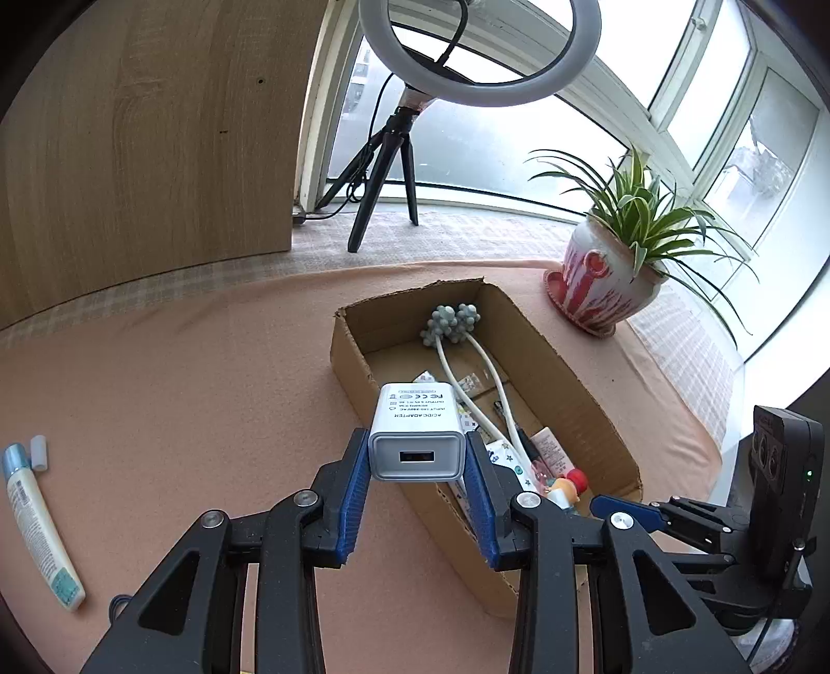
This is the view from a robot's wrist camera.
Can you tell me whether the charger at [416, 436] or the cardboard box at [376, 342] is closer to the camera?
charger
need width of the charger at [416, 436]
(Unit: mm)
30
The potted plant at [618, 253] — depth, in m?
0.328
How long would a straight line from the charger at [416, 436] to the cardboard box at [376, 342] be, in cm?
18.6
